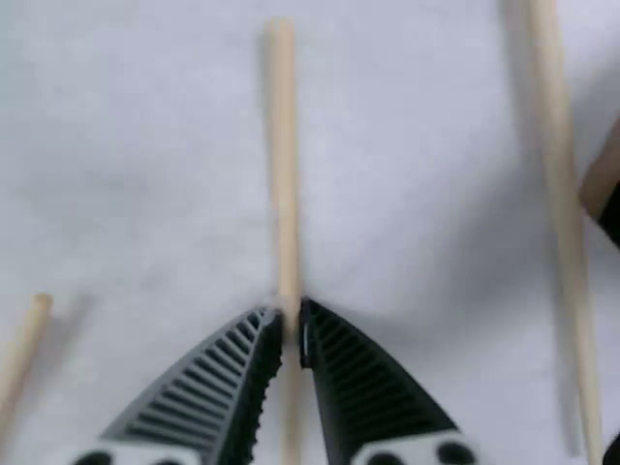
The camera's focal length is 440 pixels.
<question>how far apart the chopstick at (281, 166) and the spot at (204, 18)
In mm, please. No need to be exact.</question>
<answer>Roughly 39 millimetres.</answer>
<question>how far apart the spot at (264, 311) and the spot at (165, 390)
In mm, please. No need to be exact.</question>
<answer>Roughly 42 millimetres.</answer>
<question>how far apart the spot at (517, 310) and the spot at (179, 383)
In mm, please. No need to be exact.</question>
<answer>Roughly 108 millimetres.</answer>
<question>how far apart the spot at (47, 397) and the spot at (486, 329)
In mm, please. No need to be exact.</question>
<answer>Roughly 156 millimetres.</answer>
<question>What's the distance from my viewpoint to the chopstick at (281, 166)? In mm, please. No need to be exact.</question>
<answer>Roughly 117 millimetres.</answer>
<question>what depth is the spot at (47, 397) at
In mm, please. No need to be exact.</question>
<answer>Roughly 157 millimetres.</answer>
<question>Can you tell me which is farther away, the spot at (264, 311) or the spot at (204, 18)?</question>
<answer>The spot at (264, 311).</answer>
